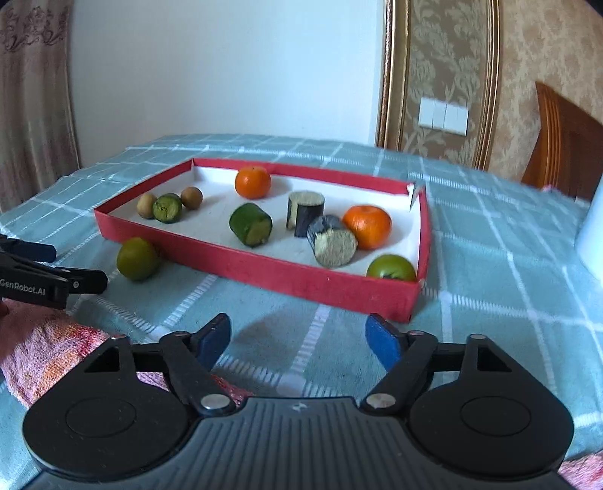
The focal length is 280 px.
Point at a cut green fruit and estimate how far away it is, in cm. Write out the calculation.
Position in the image: (250, 223)
Opposite edges: (235, 209), (267, 240)
Size in pixels = √((267 - 235)² + (240 - 209)²) = 45 px
Actual size ≈ 3.9 cm
Distance from the camera = focal length · actual size / size in pixels = 280 · 3.9 / 45 = 24.3 cm
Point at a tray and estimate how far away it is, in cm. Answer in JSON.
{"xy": [202, 242], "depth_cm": 19.0}
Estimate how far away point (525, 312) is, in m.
0.178
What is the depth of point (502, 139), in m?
0.766
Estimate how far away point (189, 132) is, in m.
0.884
